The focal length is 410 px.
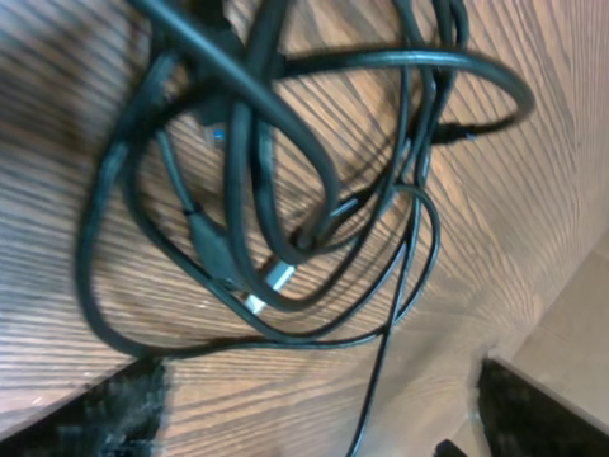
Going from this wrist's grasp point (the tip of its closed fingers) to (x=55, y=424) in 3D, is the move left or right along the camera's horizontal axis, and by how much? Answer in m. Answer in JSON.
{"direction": "left", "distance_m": 0.041}

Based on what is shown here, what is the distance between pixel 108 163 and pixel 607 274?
955 millimetres

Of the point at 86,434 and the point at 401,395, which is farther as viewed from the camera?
the point at 401,395

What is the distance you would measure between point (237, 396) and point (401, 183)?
0.145 meters

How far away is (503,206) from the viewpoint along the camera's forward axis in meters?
0.341

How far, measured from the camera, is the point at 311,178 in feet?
0.575

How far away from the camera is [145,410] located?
0.086 m

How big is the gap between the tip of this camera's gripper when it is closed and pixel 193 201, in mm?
76

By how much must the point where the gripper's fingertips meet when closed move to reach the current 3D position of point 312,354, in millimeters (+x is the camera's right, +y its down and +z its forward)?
(1, 45, 162)

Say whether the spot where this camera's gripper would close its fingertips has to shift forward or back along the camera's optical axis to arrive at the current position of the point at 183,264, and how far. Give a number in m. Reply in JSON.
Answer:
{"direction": "forward", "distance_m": 0.055}

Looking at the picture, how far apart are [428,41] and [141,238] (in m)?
0.142

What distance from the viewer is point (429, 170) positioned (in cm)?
23.4

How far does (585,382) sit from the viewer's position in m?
0.762

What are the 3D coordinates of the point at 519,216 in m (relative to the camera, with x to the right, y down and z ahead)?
(0.207, -0.012, 0.384)

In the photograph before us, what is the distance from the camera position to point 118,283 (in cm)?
14.2

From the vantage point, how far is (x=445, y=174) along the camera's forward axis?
248 mm

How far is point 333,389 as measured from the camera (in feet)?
1.003

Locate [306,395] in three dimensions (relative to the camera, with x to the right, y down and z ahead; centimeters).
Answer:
(0.2, 11.5, 28.3)

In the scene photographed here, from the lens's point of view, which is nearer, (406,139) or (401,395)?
(406,139)

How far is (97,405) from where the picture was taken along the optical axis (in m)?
0.069

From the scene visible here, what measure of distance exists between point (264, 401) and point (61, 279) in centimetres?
15.8

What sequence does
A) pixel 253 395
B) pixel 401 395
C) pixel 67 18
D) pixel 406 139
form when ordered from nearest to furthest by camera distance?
1. pixel 67 18
2. pixel 406 139
3. pixel 253 395
4. pixel 401 395

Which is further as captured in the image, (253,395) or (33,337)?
(253,395)

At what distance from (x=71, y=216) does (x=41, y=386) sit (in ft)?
0.216

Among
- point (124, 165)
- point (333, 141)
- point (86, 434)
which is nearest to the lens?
point (86, 434)

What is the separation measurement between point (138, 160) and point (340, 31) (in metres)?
0.082

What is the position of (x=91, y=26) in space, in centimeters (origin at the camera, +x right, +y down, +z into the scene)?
(-5.1, -4.8, 10.0)
